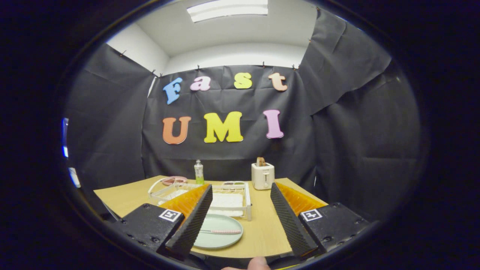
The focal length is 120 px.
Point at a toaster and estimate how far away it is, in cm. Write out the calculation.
Pixel: (262, 176)
Endpoints: (251, 176), (274, 175)
Size in the image = √((274 - 251)² + (176 - 175)²) = 23 px
Physical size ≈ 13.3 cm
Depth = focal length · physical size / size in the image = 120 · 13.3 / 23 = 69.4 cm
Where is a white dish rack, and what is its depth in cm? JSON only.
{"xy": [228, 198], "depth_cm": 51.9}
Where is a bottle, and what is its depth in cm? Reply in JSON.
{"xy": [198, 172], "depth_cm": 72.7}
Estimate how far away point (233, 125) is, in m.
1.074
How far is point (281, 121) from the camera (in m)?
1.091
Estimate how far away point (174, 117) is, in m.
1.042
